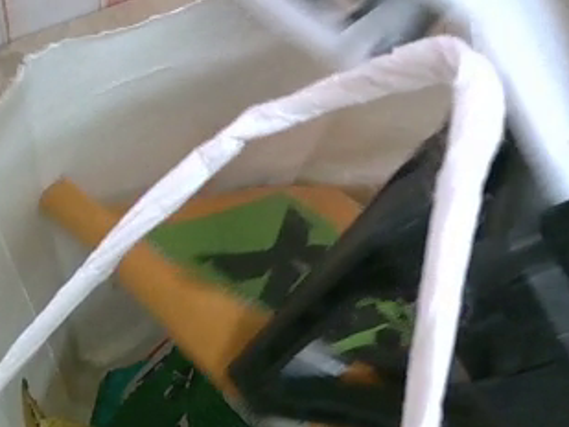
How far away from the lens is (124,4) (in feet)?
1.678

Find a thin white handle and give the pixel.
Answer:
(247, 129)

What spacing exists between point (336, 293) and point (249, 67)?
0.316 ft

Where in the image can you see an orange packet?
(144, 256)

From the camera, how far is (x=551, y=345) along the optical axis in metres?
0.097

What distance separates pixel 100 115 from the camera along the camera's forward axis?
188 millimetres

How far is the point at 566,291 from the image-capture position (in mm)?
95

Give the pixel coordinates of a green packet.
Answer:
(188, 422)

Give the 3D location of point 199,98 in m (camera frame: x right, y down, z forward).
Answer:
(-0.023, -0.032, 0.208)

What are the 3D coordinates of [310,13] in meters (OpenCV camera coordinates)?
(0.004, -0.031, 0.113)

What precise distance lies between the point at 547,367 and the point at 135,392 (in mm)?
251

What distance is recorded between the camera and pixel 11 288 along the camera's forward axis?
191mm

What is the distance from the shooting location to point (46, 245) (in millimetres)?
202

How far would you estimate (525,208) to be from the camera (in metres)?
0.101

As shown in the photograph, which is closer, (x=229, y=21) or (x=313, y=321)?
(x=313, y=321)

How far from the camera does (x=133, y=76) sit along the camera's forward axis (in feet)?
0.608
